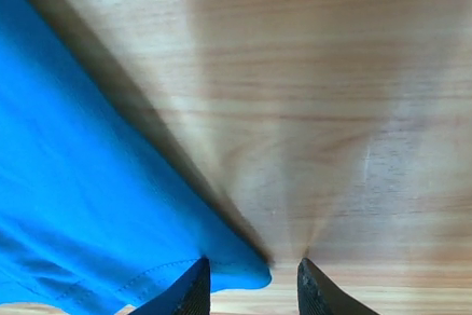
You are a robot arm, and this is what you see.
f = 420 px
Input: Q: how far are the fingertips from the shirt at pixel (37, 168) (millimetres)?
Output: 76
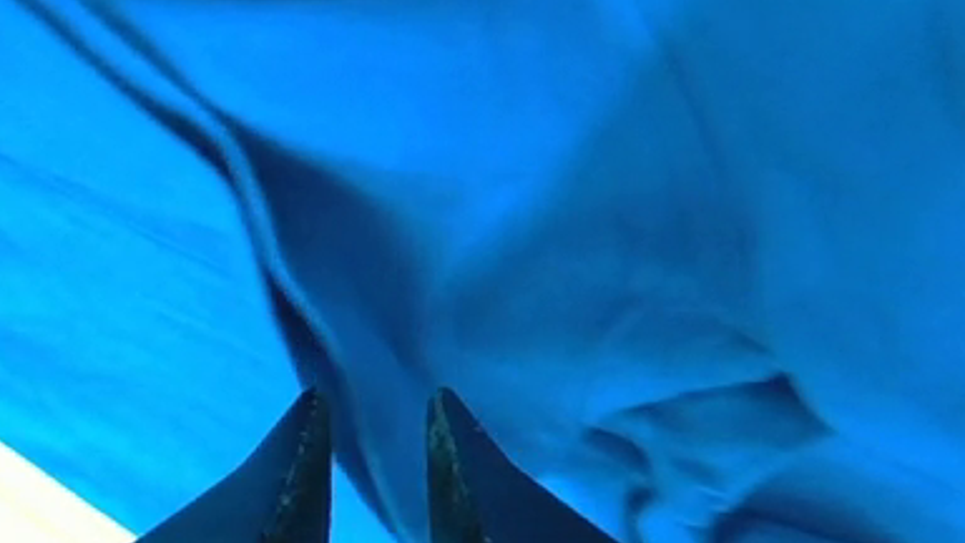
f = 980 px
Input: Q: how far are the fingertips from the teal cloth at pixel (725, 66) (millimetres)?
Output: 71
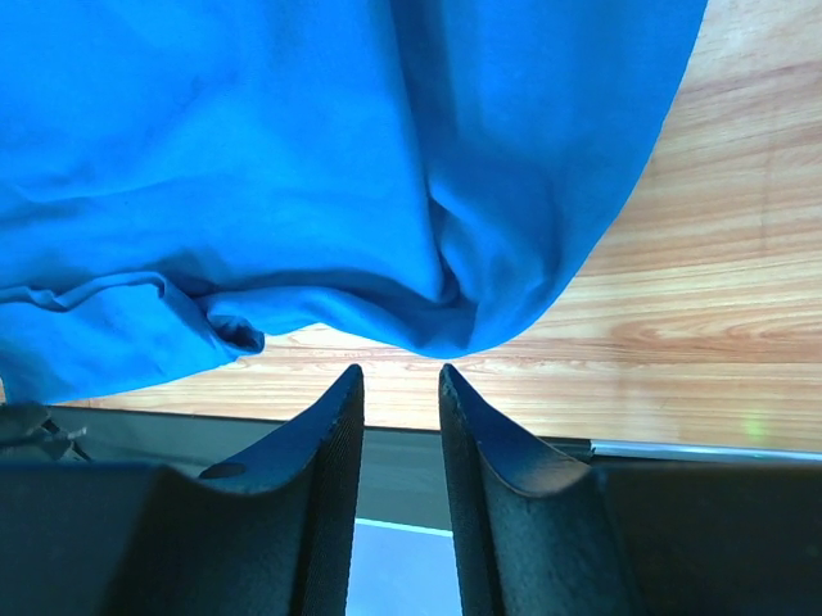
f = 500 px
Input: Q: how far are the fingertips from the teal-blue t-shirt at pixel (321, 167) (millimetres)?
Output: 70
